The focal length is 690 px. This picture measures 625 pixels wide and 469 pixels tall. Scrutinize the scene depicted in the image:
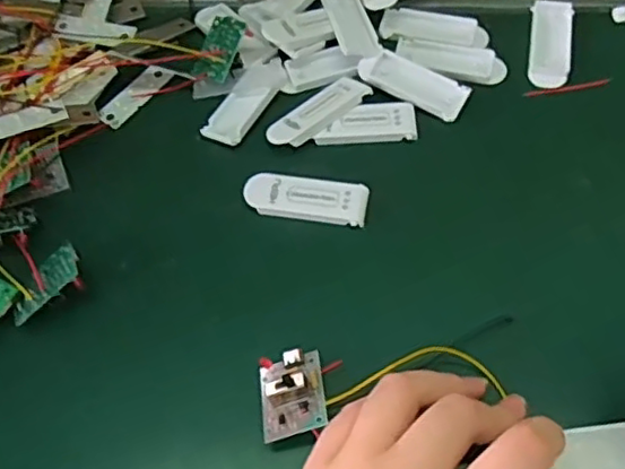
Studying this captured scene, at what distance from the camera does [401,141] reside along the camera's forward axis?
34.2 cm

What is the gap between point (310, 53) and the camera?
1.210 feet

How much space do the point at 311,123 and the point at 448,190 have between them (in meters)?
0.07

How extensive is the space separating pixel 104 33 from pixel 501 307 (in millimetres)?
258

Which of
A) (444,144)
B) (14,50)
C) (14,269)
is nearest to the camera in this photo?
(14,269)

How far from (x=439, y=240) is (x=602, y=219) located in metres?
0.07

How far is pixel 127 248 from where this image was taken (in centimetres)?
32.1

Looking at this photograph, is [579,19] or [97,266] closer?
[97,266]

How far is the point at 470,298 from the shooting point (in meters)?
0.33

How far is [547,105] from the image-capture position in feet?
1.14

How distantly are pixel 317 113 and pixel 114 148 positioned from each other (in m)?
0.11

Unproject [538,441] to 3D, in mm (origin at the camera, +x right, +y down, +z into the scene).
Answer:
(73, 67, 223)

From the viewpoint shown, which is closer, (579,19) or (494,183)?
(494,183)

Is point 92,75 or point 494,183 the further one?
point 92,75

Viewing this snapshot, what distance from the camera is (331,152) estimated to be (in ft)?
1.12

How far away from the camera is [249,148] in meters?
0.34

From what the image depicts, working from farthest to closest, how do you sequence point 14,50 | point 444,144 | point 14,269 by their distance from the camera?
point 14,50 → point 444,144 → point 14,269

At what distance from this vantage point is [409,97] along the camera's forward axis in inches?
13.89

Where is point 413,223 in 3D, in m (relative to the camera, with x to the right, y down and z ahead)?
(0.048, -0.005, 0.332)

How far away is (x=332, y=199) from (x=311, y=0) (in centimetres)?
12.9

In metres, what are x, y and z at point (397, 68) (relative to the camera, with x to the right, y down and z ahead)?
(0.044, -0.086, 0.358)

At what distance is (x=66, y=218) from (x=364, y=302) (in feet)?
0.48

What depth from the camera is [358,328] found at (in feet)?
1.08
